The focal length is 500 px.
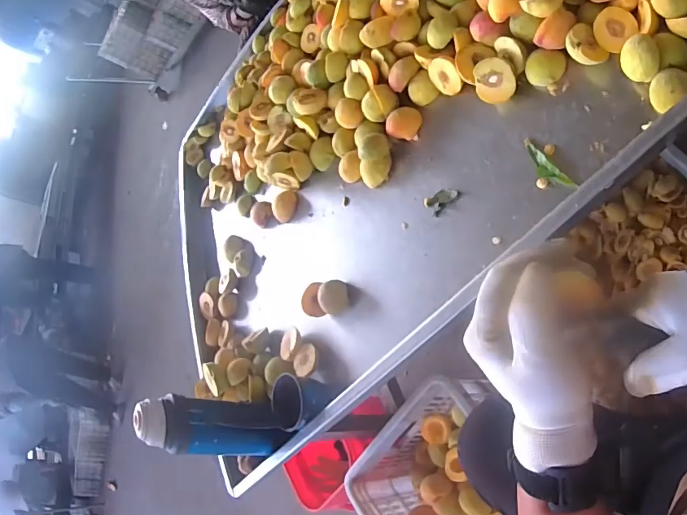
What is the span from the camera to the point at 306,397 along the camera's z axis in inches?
31.12

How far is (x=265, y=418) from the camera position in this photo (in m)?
0.82

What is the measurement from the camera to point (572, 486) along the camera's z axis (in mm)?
287

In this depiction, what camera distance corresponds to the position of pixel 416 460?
961 millimetres

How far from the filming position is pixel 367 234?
824mm

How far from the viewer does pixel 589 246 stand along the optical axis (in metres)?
0.71

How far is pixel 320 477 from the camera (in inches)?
44.71

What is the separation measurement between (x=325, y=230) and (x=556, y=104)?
0.47 meters

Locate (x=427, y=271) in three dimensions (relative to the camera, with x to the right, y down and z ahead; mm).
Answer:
(118, 20, 702)

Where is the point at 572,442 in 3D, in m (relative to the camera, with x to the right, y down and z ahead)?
(0.142, 0.125, 0.289)

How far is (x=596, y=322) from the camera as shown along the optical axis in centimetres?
26.7

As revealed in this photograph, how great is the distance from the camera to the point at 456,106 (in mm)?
734

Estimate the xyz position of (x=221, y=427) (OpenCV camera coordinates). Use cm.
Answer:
(-21.5, 26.5, 77.0)
